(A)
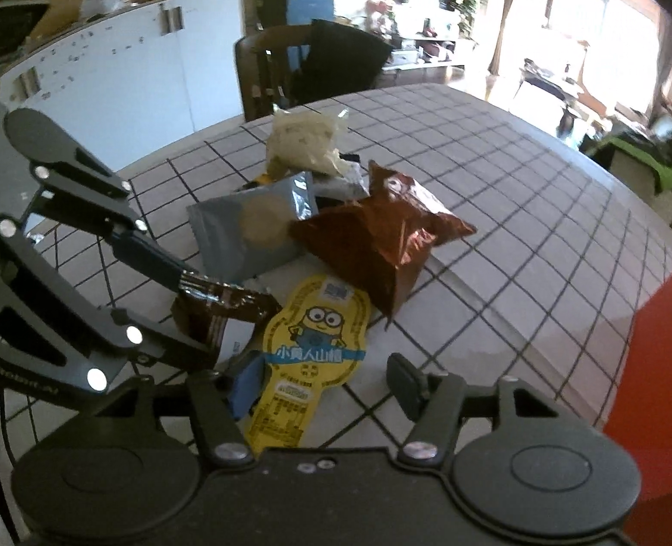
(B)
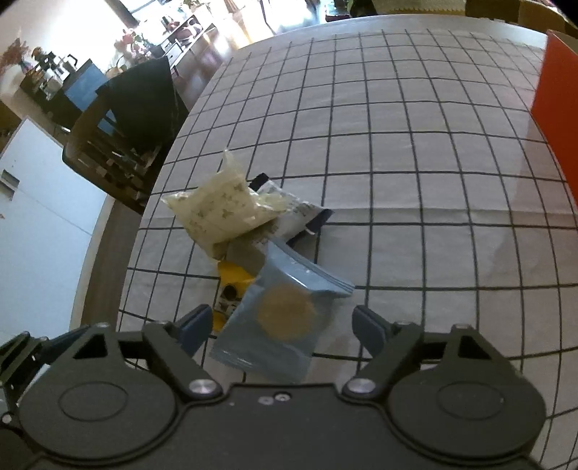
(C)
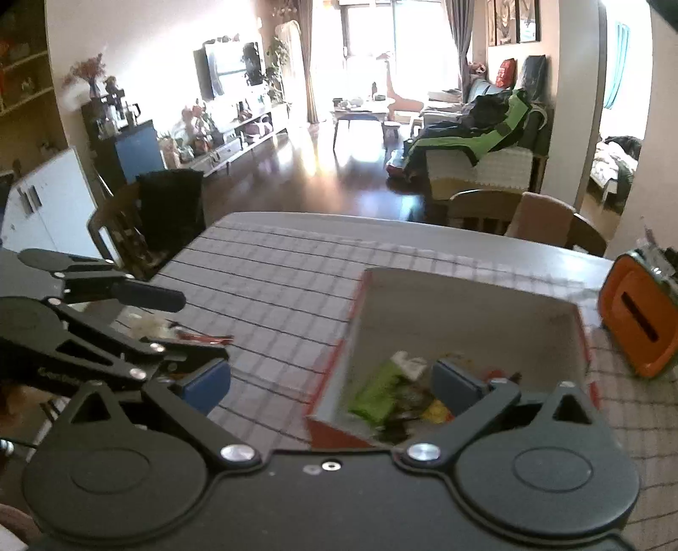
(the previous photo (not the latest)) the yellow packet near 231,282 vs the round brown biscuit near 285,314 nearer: round brown biscuit
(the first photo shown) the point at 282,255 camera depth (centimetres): 20
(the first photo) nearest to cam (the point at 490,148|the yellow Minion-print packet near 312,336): yellow Minion-print packet near 312,336
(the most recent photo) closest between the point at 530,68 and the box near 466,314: box near 466,314
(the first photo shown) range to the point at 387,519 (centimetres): 4
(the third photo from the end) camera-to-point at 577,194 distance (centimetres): 30
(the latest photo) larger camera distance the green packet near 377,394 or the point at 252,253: point at 252,253
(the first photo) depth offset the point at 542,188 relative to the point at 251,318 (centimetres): 14
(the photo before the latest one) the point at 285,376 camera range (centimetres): 16
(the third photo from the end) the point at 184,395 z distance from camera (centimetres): 8
